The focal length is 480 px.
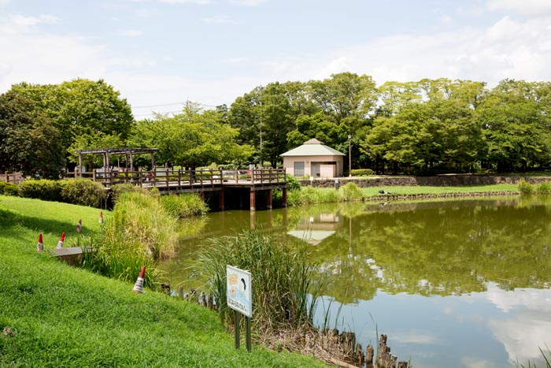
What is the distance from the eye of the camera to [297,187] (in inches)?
1307

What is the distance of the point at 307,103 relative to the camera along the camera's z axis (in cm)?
5622

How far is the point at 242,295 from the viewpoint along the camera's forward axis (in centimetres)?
535

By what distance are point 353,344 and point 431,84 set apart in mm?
47695

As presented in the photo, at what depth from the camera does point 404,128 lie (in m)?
45.1

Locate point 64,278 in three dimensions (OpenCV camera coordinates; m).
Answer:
(-3.18, 1.43, 7.23)

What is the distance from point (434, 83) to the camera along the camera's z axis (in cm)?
5034

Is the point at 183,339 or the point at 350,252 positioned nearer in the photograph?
the point at 183,339

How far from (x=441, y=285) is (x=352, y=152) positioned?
41.4 metres

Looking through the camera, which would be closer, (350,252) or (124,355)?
(124,355)

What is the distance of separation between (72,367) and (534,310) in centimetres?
881

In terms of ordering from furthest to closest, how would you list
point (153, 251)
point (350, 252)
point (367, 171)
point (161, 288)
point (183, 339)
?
1. point (367, 171)
2. point (350, 252)
3. point (153, 251)
4. point (161, 288)
5. point (183, 339)

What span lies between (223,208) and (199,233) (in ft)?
30.7

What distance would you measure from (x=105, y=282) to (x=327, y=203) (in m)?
26.4

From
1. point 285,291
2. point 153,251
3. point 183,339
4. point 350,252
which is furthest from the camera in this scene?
point 350,252

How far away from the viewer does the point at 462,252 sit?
15570 mm

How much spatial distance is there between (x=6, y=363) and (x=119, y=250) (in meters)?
5.28

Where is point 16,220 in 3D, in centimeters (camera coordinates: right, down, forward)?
(-638, 89, 1180)

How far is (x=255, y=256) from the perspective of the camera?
7.74 m

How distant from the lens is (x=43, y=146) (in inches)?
1104

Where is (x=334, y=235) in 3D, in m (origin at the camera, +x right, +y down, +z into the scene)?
(2.41, 2.08, 19.42)

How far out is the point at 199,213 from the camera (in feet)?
84.0

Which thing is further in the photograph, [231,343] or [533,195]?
[533,195]
